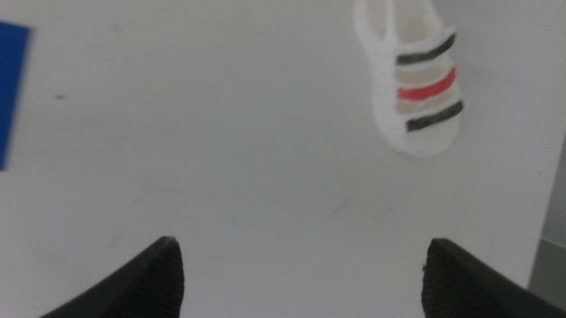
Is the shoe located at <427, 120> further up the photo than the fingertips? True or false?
True
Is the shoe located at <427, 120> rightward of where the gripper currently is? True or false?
True
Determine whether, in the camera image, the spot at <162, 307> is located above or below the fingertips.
Below
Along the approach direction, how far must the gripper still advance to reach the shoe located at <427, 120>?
15.9 centimetres
